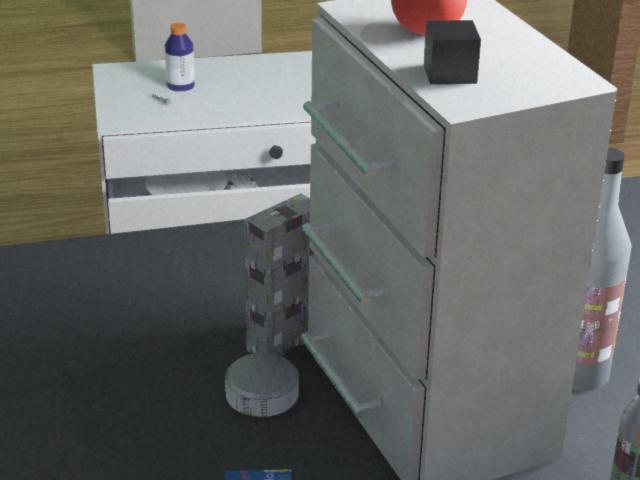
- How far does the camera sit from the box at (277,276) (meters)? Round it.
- 1.6 metres.
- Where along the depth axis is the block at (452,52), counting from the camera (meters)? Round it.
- 1.2 metres.
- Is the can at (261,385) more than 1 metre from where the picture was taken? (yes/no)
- Yes.
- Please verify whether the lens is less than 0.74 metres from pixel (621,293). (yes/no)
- No.
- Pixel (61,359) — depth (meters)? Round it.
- 1.6 metres.
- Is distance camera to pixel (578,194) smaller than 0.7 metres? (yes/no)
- No.
